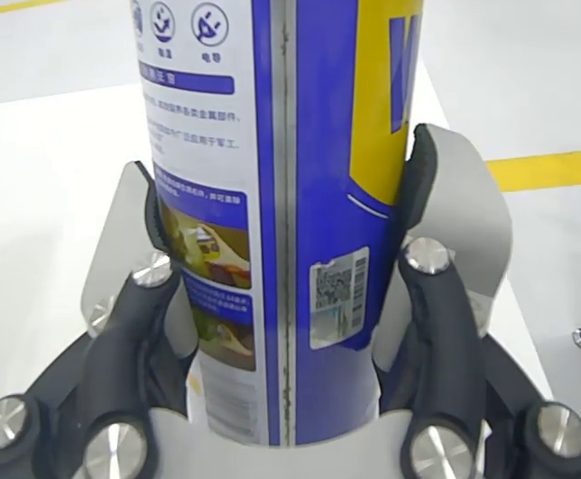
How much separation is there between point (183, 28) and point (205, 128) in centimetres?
1.9

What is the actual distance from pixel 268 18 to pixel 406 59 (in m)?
0.032

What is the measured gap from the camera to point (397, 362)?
88 mm

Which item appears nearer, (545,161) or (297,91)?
(297,91)

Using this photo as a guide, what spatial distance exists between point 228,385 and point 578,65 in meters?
1.418

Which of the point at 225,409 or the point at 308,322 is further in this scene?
the point at 225,409

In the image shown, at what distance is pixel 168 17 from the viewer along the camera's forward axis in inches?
2.84

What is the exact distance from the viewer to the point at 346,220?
0.093 metres

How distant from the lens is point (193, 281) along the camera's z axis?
4.09 inches

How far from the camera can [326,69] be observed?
7.4 cm

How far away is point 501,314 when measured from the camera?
0.207 metres

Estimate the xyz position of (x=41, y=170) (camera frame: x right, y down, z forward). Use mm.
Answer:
(-184, -49, 308)

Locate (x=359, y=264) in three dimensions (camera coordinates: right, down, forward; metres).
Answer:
(0.015, 0.006, 0.101)

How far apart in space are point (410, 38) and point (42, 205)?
11.16 inches

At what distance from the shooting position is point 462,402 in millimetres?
67

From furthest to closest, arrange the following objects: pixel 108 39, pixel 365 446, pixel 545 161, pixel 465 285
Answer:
1. pixel 108 39
2. pixel 545 161
3. pixel 465 285
4. pixel 365 446

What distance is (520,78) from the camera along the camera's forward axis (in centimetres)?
115.3
